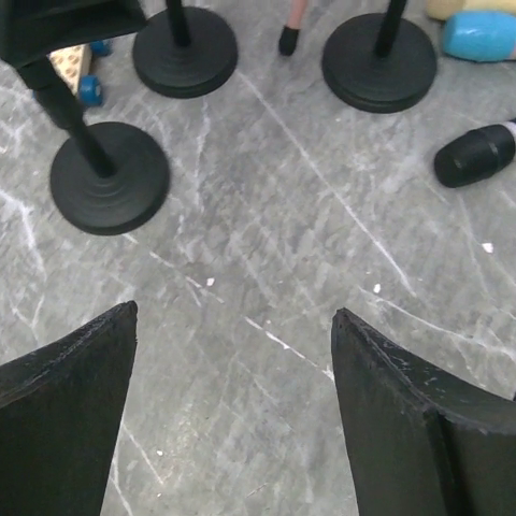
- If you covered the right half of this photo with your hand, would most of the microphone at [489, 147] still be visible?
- No
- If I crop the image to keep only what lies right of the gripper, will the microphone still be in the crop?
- Yes
